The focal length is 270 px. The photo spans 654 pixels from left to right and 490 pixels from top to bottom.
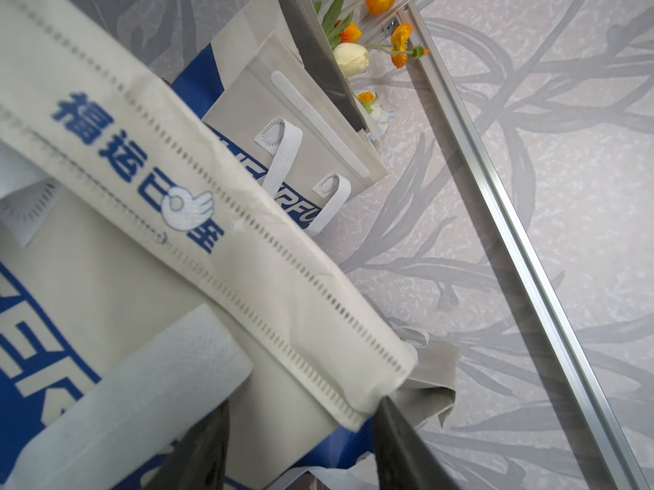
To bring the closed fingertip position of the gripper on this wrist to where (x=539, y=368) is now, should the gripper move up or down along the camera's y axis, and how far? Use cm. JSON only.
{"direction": "down", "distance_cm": 12.2}

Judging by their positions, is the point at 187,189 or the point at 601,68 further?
the point at 601,68

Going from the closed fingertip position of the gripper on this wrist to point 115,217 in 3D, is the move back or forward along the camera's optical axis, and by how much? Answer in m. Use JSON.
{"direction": "back", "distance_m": 0.025}

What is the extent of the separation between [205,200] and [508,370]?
0.538 metres

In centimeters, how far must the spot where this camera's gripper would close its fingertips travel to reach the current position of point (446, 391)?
21.7

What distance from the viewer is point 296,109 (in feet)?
0.779

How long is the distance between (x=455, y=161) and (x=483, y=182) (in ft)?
0.233

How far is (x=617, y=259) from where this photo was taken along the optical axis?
42.2 centimetres

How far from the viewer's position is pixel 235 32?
0.236 metres

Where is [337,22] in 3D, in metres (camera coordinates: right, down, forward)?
(0.012, -0.299, 0.401)

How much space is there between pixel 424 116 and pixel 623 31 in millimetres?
258

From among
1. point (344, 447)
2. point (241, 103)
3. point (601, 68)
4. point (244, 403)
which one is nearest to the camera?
point (244, 403)

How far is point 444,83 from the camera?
493 mm

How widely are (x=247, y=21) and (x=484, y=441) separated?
0.618 metres

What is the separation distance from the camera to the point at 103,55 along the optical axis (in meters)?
0.062

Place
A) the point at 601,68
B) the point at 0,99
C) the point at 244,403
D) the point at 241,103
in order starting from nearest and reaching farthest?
the point at 0,99 → the point at 244,403 → the point at 241,103 → the point at 601,68

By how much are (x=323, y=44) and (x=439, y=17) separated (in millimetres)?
429

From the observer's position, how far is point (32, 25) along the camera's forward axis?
0.057 metres

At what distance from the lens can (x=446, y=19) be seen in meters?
0.528

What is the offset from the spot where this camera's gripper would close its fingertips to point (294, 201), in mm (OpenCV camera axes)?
(-29, -98, 219)

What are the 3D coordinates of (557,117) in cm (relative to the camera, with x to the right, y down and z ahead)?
(34.5, -18.0, 45.8)

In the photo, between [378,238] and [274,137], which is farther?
[378,238]

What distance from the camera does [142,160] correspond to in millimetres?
69

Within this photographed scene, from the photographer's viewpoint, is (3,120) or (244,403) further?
(244,403)

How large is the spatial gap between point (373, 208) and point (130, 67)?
20.62 inches

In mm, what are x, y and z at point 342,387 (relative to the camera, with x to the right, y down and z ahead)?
(4, 42, 88)

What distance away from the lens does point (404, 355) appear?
0.090 m
